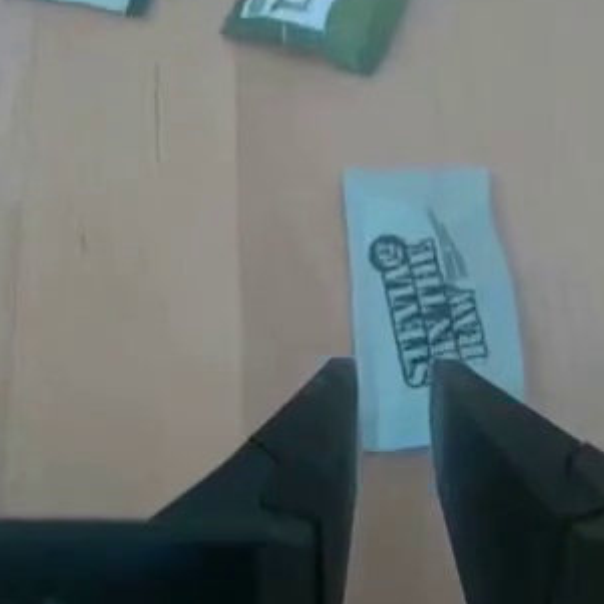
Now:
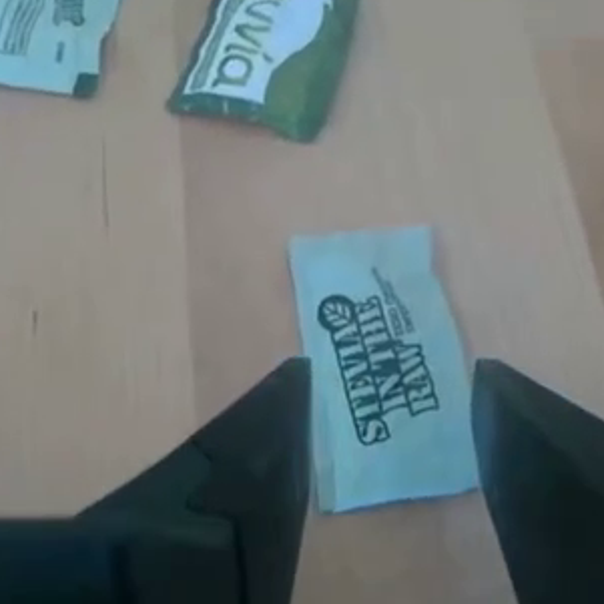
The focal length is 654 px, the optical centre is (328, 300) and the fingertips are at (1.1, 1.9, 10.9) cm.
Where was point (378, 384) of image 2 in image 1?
[427, 327]
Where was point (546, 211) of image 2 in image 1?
out of view
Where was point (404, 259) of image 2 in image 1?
[460, 203]
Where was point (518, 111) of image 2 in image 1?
[588, 56]
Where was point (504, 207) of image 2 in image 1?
[567, 156]
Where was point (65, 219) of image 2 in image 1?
[115, 142]
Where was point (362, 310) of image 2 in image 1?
[414, 252]
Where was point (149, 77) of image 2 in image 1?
out of view
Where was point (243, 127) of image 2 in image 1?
[301, 55]
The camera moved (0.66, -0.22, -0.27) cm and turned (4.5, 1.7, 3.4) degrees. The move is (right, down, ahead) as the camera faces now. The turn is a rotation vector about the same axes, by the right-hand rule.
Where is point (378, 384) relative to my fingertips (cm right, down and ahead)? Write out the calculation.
In image 1: (427, 327)
Lens distortion: small
Without the rotation = (427, 327) rotated by (-4.5, -1.7, -3.4) degrees = (411, 373)
Shift in x = 411 − 378 = 33 px
Pixels from centre = 411 − 328 = 83 px
Depth = (focal length × move right − pixels from centre × move ahead) ÷ shift = (654 × 0.66 − 83 × (-0.27)) ÷ 33 = (431.64 − (-22.41)) ÷ 33 = 454.05 ÷ 33 = 13.8 cm
Right of the camera = (x − centre x) × depth ÷ focal length = (378 − 328) × 13.8 ÷ 654 = 1.1 cm
Down from the camera = (y − centre y) × depth ÷ focal length = (384 − 300) × 13.8 ÷ 654 = 1.8 cm
From the fingertips = (right, down, depth) − fingertips = (1.1, 1.8, 13.8) − (1.1, 1.9, 10.9) = (0.0, -0.1, 2.9) cm
Would the fingertips close on that exact spot? no
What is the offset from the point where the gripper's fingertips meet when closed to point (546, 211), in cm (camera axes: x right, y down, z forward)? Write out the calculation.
In image 1: out of view, so can't triangulate
Depth ≈ 15.3 cm
Right of the camera = (x − centre x) × depth ÷ focal length = (546 − 328) × 15.3 ÷ 654 = 5.1 cm
Down from the camera = (y − centre y) × depth ÷ focal length = (211 − 300) × 15.3 ÷ 654 = -2.1 cm
From the fingertips = (right, down, depth) − fingertips = (5.1, -2.1, 15.3) − (1.1, 1.9, 10.9) = (4.0, -4.0, 4.4) cm
Would the fingertips close on that exact spot? no
